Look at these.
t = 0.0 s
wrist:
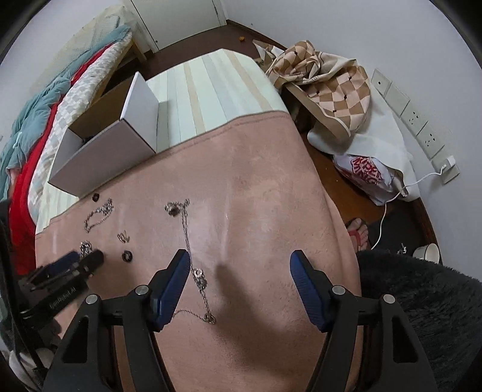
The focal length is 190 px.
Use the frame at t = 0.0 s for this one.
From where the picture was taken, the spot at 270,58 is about 58.9 cm away.
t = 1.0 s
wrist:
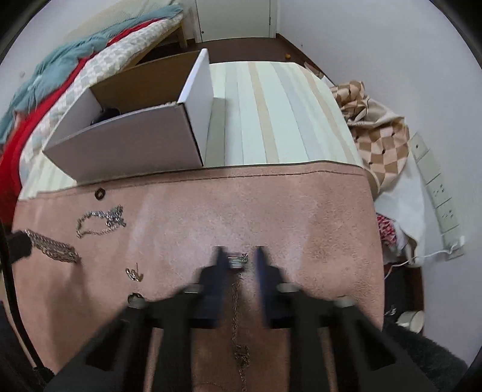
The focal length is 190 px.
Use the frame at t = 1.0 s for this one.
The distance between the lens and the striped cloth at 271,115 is 18.6 cm.
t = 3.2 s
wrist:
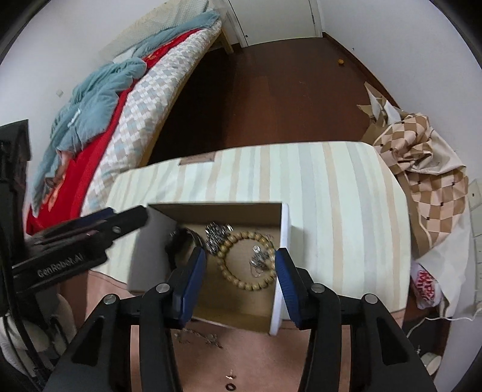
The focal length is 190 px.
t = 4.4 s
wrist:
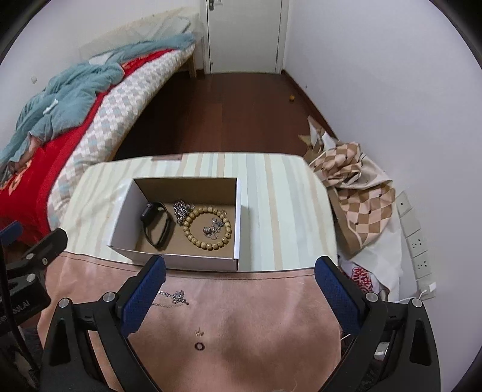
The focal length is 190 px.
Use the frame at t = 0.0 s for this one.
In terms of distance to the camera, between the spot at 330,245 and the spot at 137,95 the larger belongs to the spot at 137,95.
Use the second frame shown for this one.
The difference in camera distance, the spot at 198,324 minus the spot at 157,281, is -5.7 cm.
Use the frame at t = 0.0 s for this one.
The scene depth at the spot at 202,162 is 18.7 cm.
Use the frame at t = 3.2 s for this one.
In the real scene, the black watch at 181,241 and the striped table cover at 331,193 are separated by 21.1 cm, point to point.
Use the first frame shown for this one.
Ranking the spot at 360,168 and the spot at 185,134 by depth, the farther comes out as the spot at 360,168.
